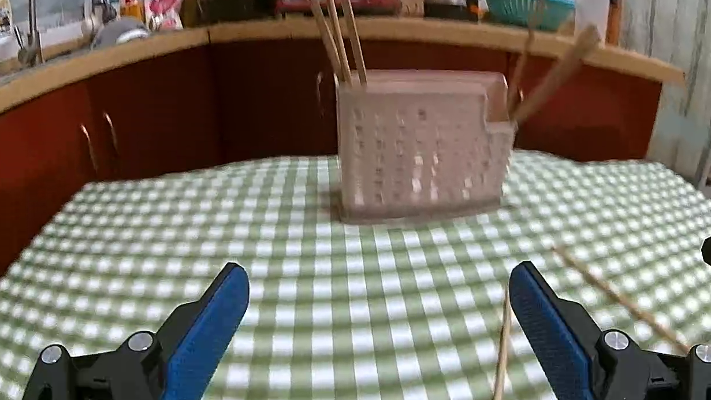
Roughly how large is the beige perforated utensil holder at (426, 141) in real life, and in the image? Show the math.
Physical size ≈ 15.4 cm
Edges: (424, 71), (430, 217)
Size in pixels = √((430 - 424)² + (217 - 71)²) = 146 px
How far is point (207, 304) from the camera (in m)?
0.085
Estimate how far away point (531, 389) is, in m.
0.191
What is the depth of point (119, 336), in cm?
20.4
